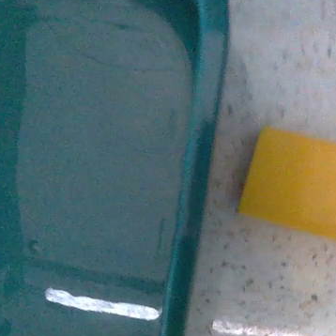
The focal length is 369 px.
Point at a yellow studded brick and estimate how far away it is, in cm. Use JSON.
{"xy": [306, 183], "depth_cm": 12.5}
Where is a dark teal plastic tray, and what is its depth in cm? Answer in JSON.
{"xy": [57, 183], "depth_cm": 16.3}
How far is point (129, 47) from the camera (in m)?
0.145
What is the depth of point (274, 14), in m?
0.131
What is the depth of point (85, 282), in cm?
16.8
